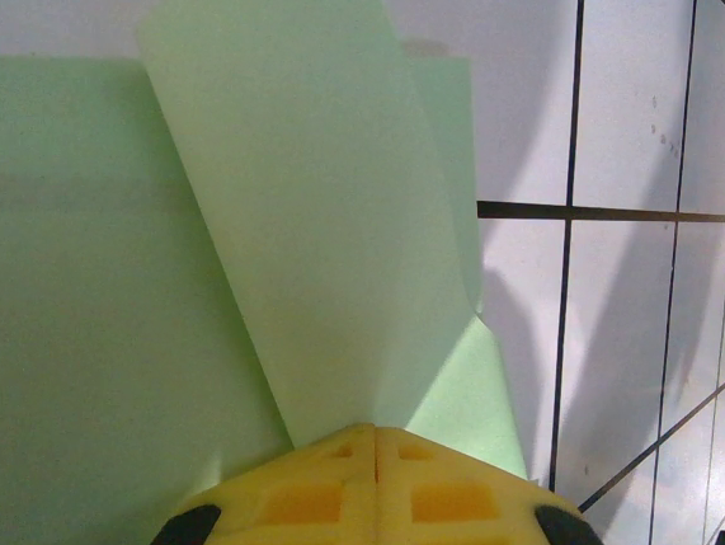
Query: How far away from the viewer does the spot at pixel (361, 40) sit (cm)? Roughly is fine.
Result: 8
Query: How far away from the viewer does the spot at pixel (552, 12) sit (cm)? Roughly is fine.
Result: 13
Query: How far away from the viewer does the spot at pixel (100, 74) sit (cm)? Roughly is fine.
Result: 6
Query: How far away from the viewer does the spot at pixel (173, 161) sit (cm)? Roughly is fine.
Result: 7
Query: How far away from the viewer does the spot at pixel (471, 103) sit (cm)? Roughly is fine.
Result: 11
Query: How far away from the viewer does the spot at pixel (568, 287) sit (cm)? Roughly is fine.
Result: 15
